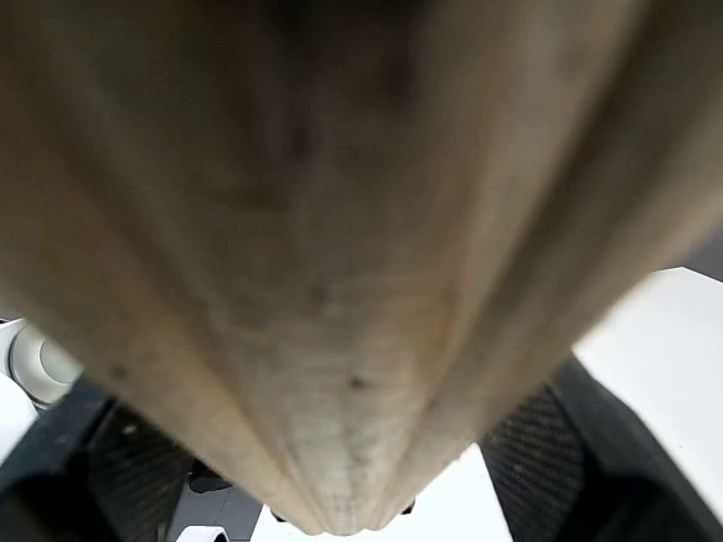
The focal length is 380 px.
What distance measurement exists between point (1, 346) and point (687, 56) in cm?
31.9

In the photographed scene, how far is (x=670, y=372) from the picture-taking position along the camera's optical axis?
1.706 ft

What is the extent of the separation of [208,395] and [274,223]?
2.7cm

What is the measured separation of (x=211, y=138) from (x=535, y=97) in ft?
0.138

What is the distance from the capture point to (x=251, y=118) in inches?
1.88

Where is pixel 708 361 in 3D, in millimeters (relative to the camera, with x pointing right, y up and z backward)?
(470, -123, -526)

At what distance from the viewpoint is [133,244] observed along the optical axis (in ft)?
0.169

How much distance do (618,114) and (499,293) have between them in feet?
0.096

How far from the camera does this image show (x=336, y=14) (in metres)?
0.045

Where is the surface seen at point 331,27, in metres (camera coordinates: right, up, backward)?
(-0.004, 0.029, -0.046)

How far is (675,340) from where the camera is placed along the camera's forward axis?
0.584 meters

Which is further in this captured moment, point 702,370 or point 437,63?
point 702,370

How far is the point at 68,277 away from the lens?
0.051 metres

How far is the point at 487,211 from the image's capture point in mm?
52

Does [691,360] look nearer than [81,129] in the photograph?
No

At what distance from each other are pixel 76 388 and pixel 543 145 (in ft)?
0.260

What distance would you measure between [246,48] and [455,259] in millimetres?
38

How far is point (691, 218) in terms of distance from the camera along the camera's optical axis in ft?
0.212

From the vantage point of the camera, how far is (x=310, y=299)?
2.02 inches

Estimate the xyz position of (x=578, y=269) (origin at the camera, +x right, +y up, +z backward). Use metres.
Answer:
(0.032, 0.000, -0.057)
